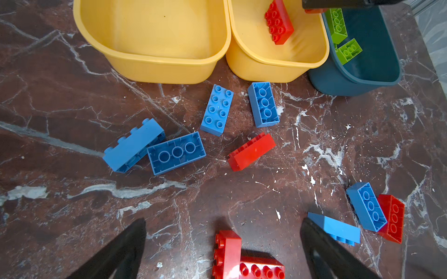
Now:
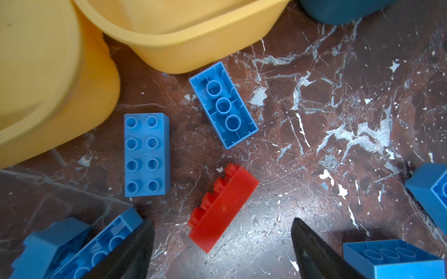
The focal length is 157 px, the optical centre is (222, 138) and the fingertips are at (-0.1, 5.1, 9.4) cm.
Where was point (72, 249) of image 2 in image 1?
[157, 141]
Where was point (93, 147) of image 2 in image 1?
[183, 94]
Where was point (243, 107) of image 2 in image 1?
[274, 108]
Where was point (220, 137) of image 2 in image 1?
[257, 118]
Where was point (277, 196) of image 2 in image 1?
[277, 168]
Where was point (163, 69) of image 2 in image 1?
[237, 73]
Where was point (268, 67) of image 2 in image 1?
[287, 98]
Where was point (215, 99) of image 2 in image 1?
[261, 98]
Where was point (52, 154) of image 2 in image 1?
[158, 87]
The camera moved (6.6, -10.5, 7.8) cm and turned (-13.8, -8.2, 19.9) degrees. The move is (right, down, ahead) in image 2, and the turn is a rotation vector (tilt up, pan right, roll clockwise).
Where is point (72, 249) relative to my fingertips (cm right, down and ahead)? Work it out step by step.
In image 1: (157, 141)
Lens distortion: small
Without the rotation = (157, 141) rotated by (13.8, 8.2, -19.9) degrees = (180, 122)
Parallax in y = 122 - 249 = -127 px
Pixels from centre = 122 - 138 = -16 px
Depth = (focal length × move down - pixels from centre × move ahead) / parallax = (157 × (-10.5) - (-16) × 7.8) / (-127) = (-1648.5 - (-124.8)) / (-127) = -1523.7 / (-127) = 12.0 cm
Right of the camera ≈ -11.5 cm
Down from the camera ≈ 8.0 cm
Offset = (right, down, depth) - fingertips = (-11.5, 8.0, 12.0) - (-0.1, 5.1, 9.4) = (-11.4, 2.9, 2.6) cm
Would closing now pinch that exact spot? no
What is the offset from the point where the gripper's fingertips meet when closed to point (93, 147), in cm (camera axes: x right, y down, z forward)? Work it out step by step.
In image 1: (183, 94)
Lens distortion: small
Without the rotation = (183, 94) rotated by (13.8, 8.2, -19.9) degrees = (183, 66)
Parallax in x = 183 - 93 = 90 px
Pixels from centre = 183 - 222 = -39 px
Depth = (focal length × move right - pixels from centre × move ahead) / parallax = (157 × 6.6 - (-39) × 7.8) / 90 = (1036.2 - (-304.2)) / 90 = 1340.4 / 90 = 14.9 cm
Right of the camera = (x - centre x) × depth / focal length = (93 - 222) × 14.9 / 157 = -12.2 cm
Down from the camera = (y - centre y) × depth / focal length = (147 - 138) × 14.9 / 157 = 0.9 cm
Offset = (right, down, depth) - fingertips = (-12.2, 0.9, 14.9) - (-0.1, 5.1, 9.4) = (-12.1, -4.2, 5.5) cm
Would closing now pinch that exact spot? no
